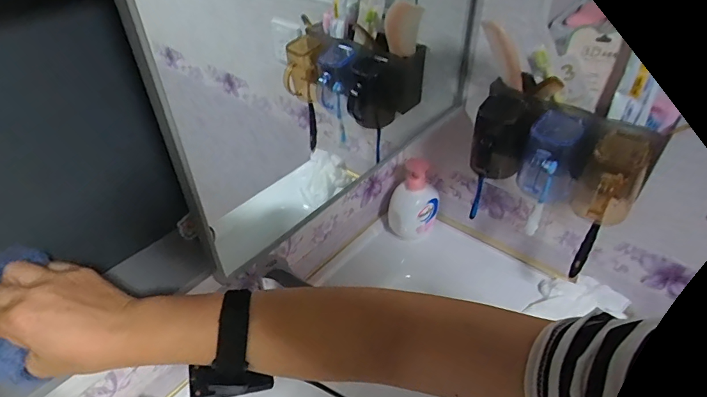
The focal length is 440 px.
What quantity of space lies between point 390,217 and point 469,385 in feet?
1.824

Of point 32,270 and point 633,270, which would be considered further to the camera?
point 633,270

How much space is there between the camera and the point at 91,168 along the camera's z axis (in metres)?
0.413

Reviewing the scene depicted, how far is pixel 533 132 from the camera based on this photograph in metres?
0.560

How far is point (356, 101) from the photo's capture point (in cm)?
76.6

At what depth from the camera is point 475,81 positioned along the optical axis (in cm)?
73.1

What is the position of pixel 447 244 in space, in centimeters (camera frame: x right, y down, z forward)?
(18.3, 9.0, 84.7)

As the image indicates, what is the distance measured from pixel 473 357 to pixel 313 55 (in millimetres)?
656

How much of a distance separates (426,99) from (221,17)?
2.268 ft

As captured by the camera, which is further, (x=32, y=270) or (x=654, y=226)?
(x=654, y=226)

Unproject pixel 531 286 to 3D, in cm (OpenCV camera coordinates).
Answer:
(31.6, 15.7, 77.3)

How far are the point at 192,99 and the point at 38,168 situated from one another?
106.2 centimetres

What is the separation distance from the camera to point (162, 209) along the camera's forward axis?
17.50 inches

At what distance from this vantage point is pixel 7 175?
391 millimetres

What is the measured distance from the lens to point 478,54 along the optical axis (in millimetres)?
711

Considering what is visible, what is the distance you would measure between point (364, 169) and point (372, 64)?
373mm

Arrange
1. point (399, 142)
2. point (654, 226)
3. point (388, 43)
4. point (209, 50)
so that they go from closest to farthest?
point (654, 226), point (388, 43), point (399, 142), point (209, 50)

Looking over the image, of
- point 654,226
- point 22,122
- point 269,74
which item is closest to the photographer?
point 22,122

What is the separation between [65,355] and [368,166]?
2.594 ft

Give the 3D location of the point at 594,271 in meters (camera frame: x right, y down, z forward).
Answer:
(0.403, 0.123, 0.730)

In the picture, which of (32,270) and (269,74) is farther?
(269,74)

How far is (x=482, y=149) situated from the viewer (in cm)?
60.3

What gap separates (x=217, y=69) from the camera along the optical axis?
4.207 feet
